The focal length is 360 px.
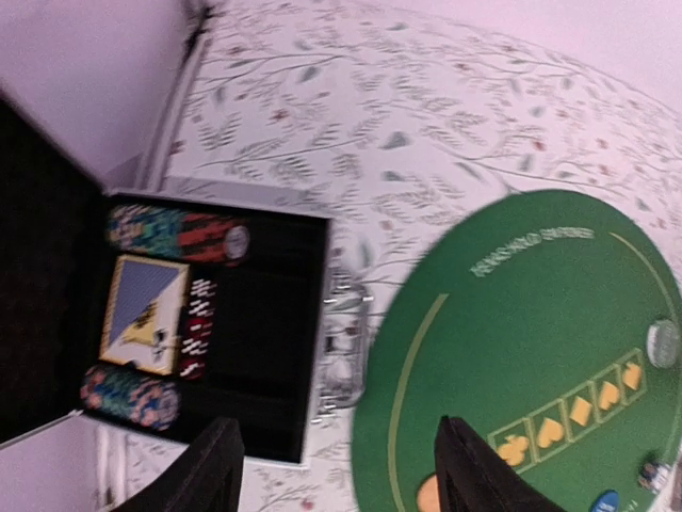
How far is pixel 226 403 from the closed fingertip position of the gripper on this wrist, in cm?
20.5

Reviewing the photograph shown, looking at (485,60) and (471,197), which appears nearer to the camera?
(471,197)

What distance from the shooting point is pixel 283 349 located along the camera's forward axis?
0.929 feet

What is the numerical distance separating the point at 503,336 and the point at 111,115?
0.43m

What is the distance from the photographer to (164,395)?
25.1 cm

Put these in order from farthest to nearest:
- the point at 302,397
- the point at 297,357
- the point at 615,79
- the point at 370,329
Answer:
the point at 615,79
the point at 370,329
the point at 297,357
the point at 302,397

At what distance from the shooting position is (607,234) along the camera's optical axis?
0.34 meters

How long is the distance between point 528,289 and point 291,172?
253 mm

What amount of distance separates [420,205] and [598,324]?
0.24 metres

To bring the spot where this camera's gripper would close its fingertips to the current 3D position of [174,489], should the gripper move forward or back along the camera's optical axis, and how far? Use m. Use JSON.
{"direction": "back", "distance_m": 0.037}

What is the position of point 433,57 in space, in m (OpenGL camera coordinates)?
(0.110, 0.225, -0.371)

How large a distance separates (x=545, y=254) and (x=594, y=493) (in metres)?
0.29

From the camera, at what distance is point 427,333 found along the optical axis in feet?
1.00

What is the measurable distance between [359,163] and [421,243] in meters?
0.09

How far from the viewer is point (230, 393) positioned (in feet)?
0.88

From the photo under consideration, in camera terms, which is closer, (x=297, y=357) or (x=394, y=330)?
(x=297, y=357)

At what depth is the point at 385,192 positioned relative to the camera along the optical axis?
1.084 feet

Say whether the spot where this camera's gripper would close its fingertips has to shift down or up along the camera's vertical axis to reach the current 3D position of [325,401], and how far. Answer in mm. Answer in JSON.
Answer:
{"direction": "down", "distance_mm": 73}

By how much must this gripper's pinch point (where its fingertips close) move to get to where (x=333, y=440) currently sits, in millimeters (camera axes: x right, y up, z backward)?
(-4, -108, -187)

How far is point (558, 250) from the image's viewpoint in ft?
1.09

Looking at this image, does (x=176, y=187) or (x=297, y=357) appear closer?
(x=297, y=357)

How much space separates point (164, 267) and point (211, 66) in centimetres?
22.7

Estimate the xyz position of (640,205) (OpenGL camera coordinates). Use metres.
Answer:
(0.397, 0.061, -0.359)

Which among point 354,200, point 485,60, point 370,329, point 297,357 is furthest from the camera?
point 485,60

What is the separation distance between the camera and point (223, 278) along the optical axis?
0.938 ft

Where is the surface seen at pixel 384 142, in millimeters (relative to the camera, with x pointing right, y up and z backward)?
(45, 106, -342)

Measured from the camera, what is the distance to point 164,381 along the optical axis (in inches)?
10.20
